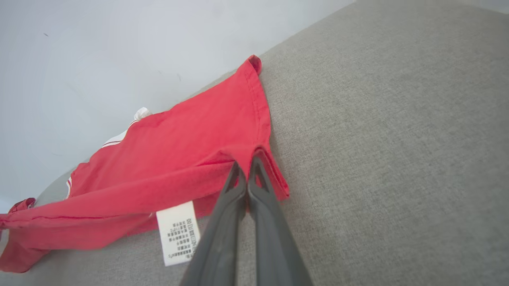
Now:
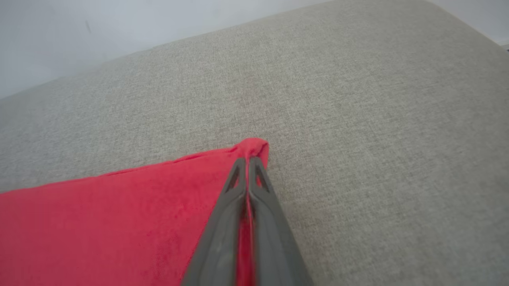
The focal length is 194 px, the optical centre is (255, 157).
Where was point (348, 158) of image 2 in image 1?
[315, 89]
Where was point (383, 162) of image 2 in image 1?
[333, 86]
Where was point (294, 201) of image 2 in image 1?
[287, 112]
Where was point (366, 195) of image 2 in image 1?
[322, 100]
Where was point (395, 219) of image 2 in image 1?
[335, 105]
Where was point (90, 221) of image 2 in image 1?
[198, 142]
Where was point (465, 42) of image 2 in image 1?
[408, 13]
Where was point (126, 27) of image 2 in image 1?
[201, 74]
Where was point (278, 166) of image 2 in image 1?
[280, 102]
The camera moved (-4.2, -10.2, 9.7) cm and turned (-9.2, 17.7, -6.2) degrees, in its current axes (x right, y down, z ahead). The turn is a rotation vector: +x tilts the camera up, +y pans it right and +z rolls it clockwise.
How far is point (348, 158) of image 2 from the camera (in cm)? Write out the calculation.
In image 1: (315, 89)
Lens distortion: small
Without the rotation = (315, 89) rotated by (9.2, -17.7, 6.2) degrees = (264, 60)
Parallax in y = 60 - 158 = -98 px
Pixels from centre = 60 - 157 = -97 px
Depth = (focal length * move down - pixels from centre * move ahead) / parallax = (194 * (-10.2) - (-97) * 9.7) / (-98) = (-1978.8 - (-940.9)) / (-98) = -1037.9 / (-98) = 10.6 cm
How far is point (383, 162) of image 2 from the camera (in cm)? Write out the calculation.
In image 1: (333, 86)
Lens distortion: small
Without the rotation = (333, 86) rotated by (9.2, -17.7, 6.2) degrees = (281, 61)
Parallax in x = 281 - 383 = -102 px
Pixels from centre = 281 - 255 = 26 px
Depth = (focal length * move right - pixels from centre * move ahead) / parallax = (194 * (-4.2) - 26 * 9.7) / (-102) = (-814.8 - 252.2) / (-102) = -1067 / (-102) = 10.5 cm
